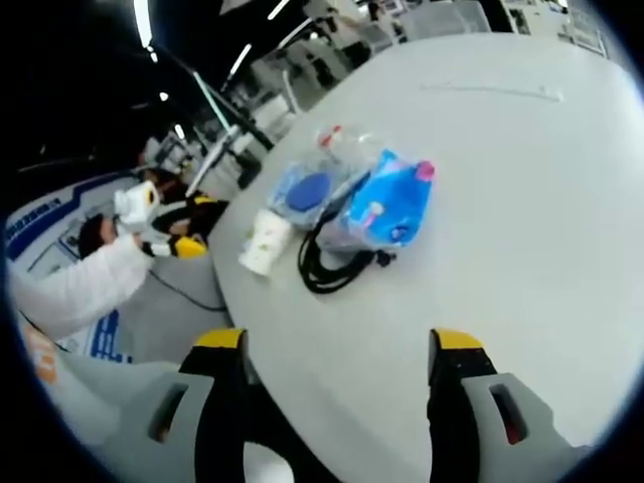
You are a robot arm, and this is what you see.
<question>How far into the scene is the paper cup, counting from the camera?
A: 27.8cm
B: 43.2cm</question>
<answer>A</answer>
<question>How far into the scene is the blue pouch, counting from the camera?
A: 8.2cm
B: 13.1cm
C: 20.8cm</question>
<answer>C</answer>
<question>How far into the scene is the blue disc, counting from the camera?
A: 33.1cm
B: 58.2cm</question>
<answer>A</answer>
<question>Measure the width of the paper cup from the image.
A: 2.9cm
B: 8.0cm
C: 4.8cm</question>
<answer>C</answer>
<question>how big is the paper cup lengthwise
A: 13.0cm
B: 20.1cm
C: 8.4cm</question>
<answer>C</answer>
